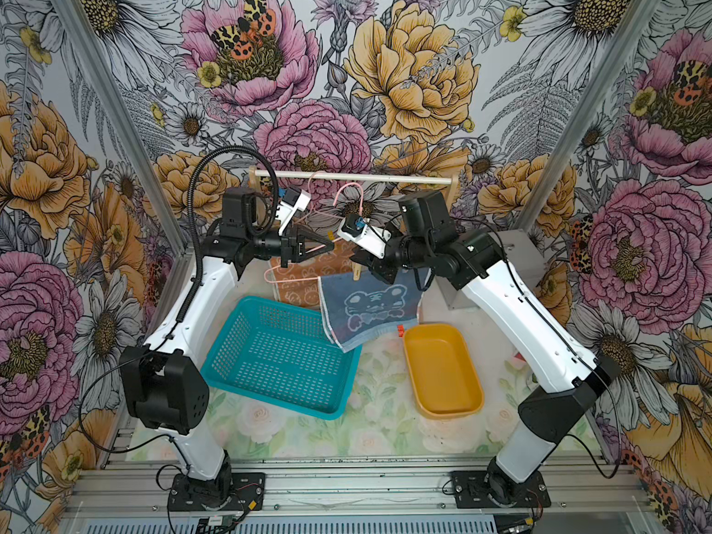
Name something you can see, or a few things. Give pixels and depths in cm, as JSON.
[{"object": "yellow plastic tray", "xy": [443, 372], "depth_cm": 91.5}]
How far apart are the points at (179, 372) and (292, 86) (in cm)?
74.2
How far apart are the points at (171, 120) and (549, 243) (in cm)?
115.2
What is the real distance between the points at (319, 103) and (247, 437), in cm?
84.9
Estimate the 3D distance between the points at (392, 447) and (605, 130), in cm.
92.7
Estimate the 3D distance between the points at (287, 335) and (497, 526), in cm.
64.2
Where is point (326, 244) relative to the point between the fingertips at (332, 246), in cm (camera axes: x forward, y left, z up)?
-0.7, 1.3, 0.3
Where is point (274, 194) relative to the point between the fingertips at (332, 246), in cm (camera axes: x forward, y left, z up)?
-6.1, 10.6, 8.9
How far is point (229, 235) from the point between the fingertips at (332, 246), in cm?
19.7
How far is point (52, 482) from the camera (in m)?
0.703
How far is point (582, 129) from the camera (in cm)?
92.5
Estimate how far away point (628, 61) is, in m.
0.793
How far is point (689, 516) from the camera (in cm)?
66.4
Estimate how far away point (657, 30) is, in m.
0.727
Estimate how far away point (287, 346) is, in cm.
97.8
